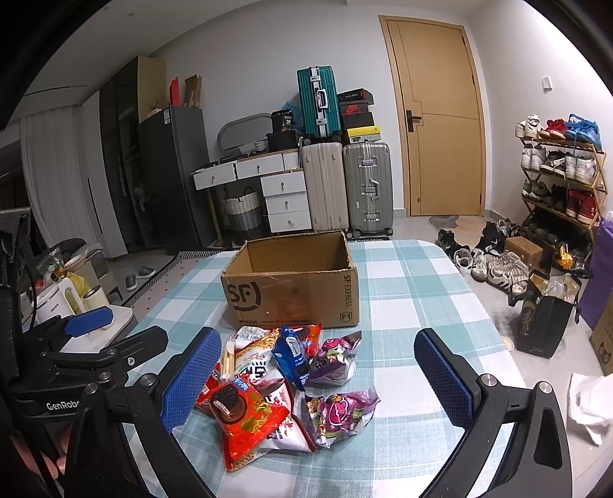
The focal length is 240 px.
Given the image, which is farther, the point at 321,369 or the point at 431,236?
the point at 431,236

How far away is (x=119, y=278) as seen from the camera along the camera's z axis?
1.950m

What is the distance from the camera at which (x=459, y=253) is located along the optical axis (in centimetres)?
126.9

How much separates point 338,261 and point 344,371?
28.6 centimetres

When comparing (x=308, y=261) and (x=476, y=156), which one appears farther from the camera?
(x=476, y=156)

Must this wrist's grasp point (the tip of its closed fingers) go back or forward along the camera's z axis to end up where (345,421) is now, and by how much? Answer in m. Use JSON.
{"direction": "forward", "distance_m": 0.068}

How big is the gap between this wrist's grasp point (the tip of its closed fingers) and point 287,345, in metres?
0.141

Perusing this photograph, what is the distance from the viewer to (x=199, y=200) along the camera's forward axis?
7.334 feet

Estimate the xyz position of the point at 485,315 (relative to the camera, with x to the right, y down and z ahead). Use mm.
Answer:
(310, 92, 348)

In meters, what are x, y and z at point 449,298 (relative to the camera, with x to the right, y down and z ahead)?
(0.257, 0.064, 0.409)

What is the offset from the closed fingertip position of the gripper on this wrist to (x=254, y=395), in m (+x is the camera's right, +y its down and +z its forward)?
(-0.063, 0.090, 0.068)

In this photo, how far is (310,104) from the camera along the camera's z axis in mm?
1684

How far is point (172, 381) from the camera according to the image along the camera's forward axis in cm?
6.4

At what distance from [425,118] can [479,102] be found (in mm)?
793

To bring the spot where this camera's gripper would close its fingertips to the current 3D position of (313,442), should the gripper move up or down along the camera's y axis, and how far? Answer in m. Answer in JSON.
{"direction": "down", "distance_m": 0.137}

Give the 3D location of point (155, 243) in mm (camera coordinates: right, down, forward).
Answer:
(-2084, -278, 2486)

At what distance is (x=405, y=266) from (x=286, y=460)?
469 mm

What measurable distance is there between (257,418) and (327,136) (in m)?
2.037

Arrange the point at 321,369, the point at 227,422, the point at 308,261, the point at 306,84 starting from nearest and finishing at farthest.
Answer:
the point at 227,422 → the point at 321,369 → the point at 308,261 → the point at 306,84

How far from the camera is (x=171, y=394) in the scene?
61 millimetres

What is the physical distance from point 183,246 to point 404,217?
8.149 ft

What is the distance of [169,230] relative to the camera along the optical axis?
89.65 inches

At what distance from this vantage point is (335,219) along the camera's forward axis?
2.068m

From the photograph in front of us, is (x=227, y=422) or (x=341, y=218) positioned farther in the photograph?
(x=341, y=218)

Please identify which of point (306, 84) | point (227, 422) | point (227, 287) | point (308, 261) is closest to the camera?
point (227, 422)

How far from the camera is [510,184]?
1.861 metres

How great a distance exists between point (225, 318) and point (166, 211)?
94.66 inches
